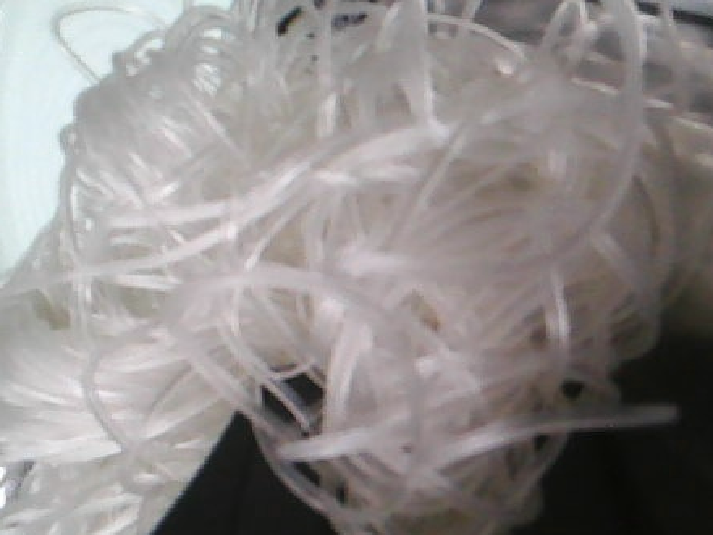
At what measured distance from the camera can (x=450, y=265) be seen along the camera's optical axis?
0.320 ft

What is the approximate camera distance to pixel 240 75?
0.408ft

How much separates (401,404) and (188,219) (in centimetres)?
4.3

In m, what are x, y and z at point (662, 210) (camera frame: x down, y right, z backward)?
(-0.009, 0.047, -0.120)

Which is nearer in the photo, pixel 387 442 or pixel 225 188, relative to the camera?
pixel 387 442

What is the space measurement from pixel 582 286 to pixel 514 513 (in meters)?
0.032

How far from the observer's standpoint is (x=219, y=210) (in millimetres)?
110

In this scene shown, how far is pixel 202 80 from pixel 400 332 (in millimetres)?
58

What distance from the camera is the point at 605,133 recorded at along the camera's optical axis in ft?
0.361

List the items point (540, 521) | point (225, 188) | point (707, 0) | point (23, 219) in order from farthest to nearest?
point (23, 219)
point (707, 0)
point (225, 188)
point (540, 521)

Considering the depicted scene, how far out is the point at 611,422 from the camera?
89mm

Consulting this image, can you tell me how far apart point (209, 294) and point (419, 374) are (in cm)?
3.2

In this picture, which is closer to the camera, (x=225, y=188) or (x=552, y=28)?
(x=225, y=188)

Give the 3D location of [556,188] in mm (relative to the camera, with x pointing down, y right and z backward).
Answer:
(-11, 27, -106)

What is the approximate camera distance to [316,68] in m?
0.120

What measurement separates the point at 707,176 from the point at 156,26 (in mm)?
179

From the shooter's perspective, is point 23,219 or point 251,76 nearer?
point 251,76

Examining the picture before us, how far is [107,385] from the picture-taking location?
126 millimetres

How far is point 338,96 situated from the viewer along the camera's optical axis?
0.374 feet

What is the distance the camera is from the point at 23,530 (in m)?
0.142

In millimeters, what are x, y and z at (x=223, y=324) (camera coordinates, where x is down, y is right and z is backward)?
(7, -17, -104)

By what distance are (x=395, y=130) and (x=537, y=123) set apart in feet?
0.065

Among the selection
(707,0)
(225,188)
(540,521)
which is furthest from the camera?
(707,0)
